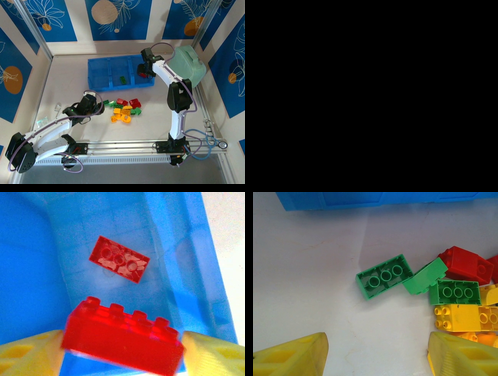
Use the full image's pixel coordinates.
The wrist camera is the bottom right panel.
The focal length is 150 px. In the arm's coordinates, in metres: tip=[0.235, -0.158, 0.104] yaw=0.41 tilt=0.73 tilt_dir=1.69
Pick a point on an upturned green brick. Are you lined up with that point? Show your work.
Upturned green brick: at (384, 276)
Where the gripper would land if it went straight down: (359, 331)
Offset right in the image ≈ 0.027 m
Offset up in the image ≈ 0.062 m
Image right, in the arm's axes = (cos(yaw), sin(yaw)) = (cos(0.41), sin(0.41)) = (0.917, 0.399)
Image up, in the arm's axes = (-sin(yaw), cos(yaw)) = (-0.399, 0.917)
Move = offset right · image right + offset up · image up = 0.027 · (0.917, 0.399) + 0.062 · (-0.399, 0.917) = (0.000, 0.068) m
Goal = tip + move = (0.235, -0.158) + (0.000, 0.068) = (0.235, -0.090) m
Length of the move = √(0.000² + 0.068²) = 0.068 m
Lined up (within 0.02 m)? 0.068 ≥ 0.02, so no
